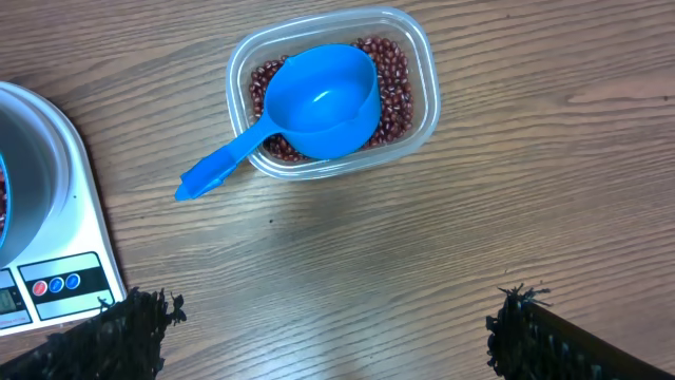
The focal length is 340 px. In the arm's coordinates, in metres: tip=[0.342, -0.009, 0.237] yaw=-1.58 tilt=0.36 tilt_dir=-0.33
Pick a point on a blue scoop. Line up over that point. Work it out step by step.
Blue scoop: at (322, 110)
Spot straight below the gripper: (307, 201)
Offset right in the picture ≈ 0.012 m
Offset up in the picture ≈ 0.083 m
Picture right, in the arm's axes = (cos(yaw), sin(yaw)) = (cos(-1.58), sin(-1.58)) = (-0.009, -1.000)
Picture up, in the arm's axes = (-sin(yaw), cos(yaw)) = (1.000, -0.009)
Move = offset right * picture right + offset up * picture up = 0.012 * (-0.009, -1.000) + 0.083 * (1.000, -0.009) = (0.083, -0.013) m
Target = tip + move = (0.342, -0.009) + (0.083, -0.013) = (0.425, -0.022) m
Distance to move = sqrt(0.083^2 + (-0.013)^2) = 0.084 m
Lined up to begin with (within 0.02 m)? 0.084 >= 0.02, so no
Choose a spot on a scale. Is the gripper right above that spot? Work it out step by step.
Scale: at (59, 278)
Spot straight below the gripper: (307, 201)
Offset right in the picture ≈ -0.221 m
Offset up in the picture ≈ -0.065 m
Picture right, in the arm's axes = (cos(yaw), sin(yaw)) = (cos(-1.58), sin(-1.58)) = (-0.009, -1.000)
Picture up, in the arm's axes = (-sin(yaw), cos(yaw)) = (1.000, -0.009)
Move = offset right * picture right + offset up * picture up = -0.221 * (-0.009, -1.000) + (-0.065) * (1.000, -0.009) = (-0.063, 0.222) m
Target = tip + move = (0.342, -0.009) + (-0.063, 0.222) = (0.279, 0.213) m
Distance to move = sqrt((-0.063)^2 + 0.222^2) = 0.231 m
Lined up (within 0.02 m)? 0.231 >= 0.02, so no
